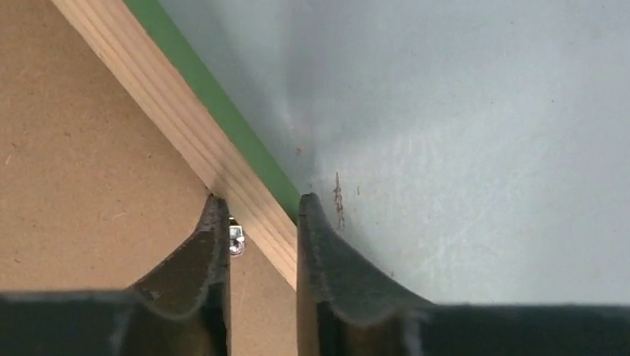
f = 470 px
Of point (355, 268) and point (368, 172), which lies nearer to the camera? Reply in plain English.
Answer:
Point (355, 268) is nearer.
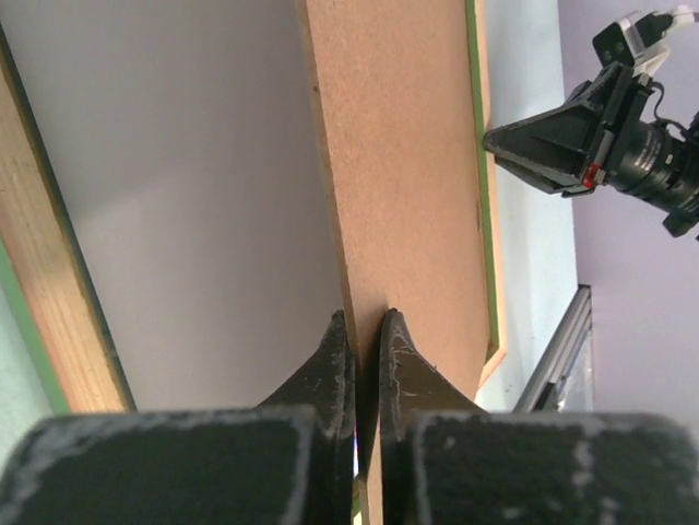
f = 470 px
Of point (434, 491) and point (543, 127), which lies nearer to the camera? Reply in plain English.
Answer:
Point (434, 491) is nearer.
